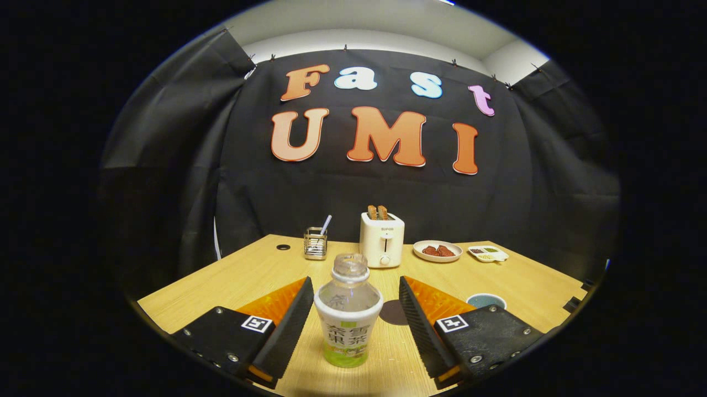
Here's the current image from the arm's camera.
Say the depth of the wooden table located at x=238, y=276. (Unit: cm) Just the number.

35

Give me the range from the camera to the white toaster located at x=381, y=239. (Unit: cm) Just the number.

48

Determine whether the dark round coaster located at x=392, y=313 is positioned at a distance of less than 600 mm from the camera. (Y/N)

Y

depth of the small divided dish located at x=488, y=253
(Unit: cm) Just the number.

54

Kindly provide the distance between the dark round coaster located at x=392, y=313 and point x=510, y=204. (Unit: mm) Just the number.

984

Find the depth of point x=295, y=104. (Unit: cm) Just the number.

74

